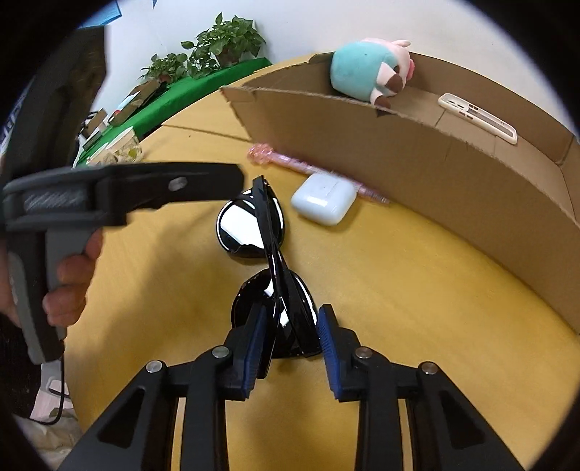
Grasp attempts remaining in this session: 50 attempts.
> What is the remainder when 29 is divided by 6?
The remainder is 5.
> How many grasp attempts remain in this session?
50 attempts.
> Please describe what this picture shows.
A gripper is positioned over a glossy black object on a wooden table, with a small white case, a pink stick-like item and an open cardboard box holding a plush toy nearby, while another black gripper and a hand appear at the left.
> what depth is the pink pen at (x=290, y=163) at
Use cm. Reply in plain English.
Its depth is about 20.3 centimeters.
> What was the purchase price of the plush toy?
The photo cannot show that.
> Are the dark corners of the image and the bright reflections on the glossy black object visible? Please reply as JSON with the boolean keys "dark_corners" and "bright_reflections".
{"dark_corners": true, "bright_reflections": true}
